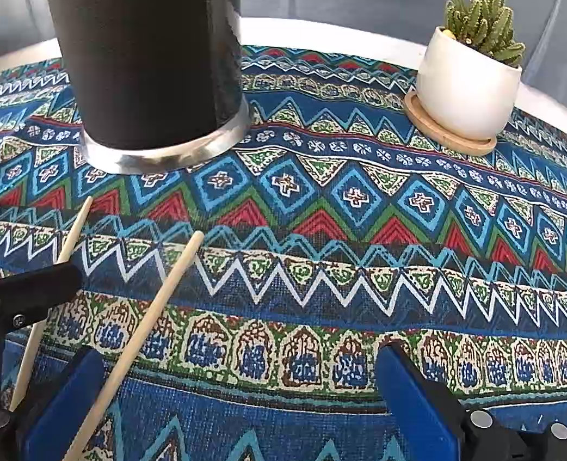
Judging from the image, how far is the potted cactus at x=472, y=74 from the tall black cup at x=142, y=30 (cm)?
19.7
Which is closer: the surface at x=179, y=146, the patterned tablecloth at x=344, y=275?
patterned tablecloth at x=344, y=275
Is the surface at x=336, y=90 or the tall black cup at x=142, y=30 the nearer one?
tall black cup at x=142, y=30
How far away from the viewer does the potted cactus at x=472, y=74 sit (cm)?
18.1
